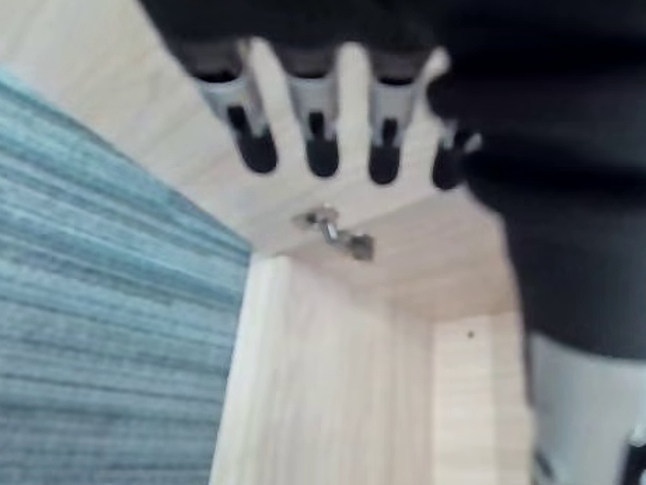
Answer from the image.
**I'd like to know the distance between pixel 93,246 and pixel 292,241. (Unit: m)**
It's about 0.198 m.

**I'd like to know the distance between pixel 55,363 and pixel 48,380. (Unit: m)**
It's about 0.015 m.

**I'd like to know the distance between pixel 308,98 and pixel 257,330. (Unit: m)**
It's about 0.428 m.

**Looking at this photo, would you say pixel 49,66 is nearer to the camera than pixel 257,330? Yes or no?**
Yes.

